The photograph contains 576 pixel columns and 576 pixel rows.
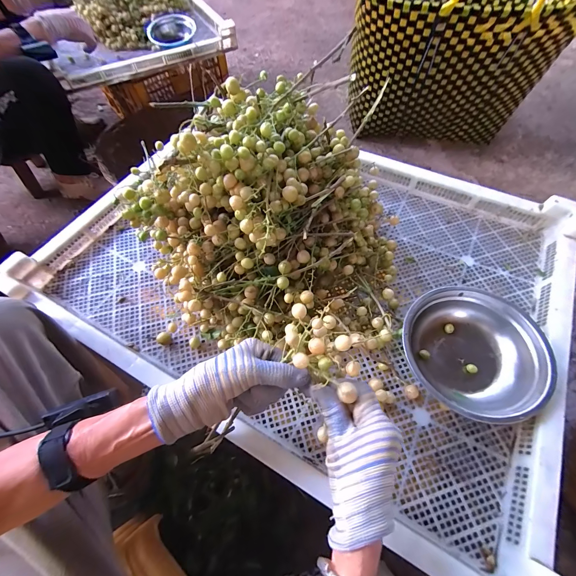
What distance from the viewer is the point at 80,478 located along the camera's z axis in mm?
269

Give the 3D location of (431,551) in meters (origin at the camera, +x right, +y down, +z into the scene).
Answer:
(0.148, 0.272, 0.289)

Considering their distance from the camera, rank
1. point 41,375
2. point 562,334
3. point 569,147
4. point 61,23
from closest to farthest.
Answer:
point 41,375
point 562,334
point 61,23
point 569,147

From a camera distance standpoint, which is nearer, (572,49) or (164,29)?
(164,29)

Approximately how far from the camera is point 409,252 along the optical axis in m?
0.52

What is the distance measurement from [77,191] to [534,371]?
1461 millimetres

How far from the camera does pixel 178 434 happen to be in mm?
280

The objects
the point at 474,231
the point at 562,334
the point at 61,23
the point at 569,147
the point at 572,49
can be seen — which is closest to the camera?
the point at 562,334

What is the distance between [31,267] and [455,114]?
132.7 centimetres

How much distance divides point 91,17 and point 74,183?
618 millimetres

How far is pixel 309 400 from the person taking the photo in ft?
1.30

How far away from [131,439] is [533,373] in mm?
476

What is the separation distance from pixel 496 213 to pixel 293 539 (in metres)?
0.76

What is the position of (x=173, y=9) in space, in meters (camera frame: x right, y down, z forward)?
(-0.433, -1.055, 1.059)

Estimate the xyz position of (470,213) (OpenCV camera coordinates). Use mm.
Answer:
(361, -147, 553)

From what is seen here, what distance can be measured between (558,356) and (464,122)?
3.402 feet

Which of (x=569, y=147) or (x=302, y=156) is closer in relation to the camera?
(x=302, y=156)

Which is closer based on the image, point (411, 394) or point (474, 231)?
point (411, 394)

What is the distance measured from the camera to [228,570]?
54.4 cm

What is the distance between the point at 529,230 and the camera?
0.52m

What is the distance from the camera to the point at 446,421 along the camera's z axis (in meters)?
0.38

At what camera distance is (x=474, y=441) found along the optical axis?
0.37 meters

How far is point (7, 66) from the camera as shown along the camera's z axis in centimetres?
74.2
